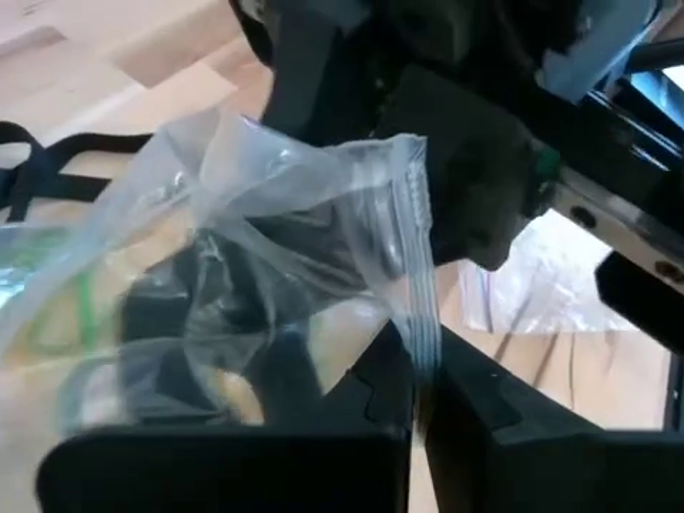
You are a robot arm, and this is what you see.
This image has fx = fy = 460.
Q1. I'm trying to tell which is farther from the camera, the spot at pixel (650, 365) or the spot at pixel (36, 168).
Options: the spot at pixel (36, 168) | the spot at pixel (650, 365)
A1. the spot at pixel (650, 365)

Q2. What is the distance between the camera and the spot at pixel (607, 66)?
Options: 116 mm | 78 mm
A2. 116 mm

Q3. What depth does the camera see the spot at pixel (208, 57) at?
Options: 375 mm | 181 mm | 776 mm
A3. 375 mm

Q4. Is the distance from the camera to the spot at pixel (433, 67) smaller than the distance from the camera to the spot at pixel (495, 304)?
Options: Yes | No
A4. Yes

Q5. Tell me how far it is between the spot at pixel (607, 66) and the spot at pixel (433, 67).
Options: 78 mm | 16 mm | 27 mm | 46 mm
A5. 46 mm

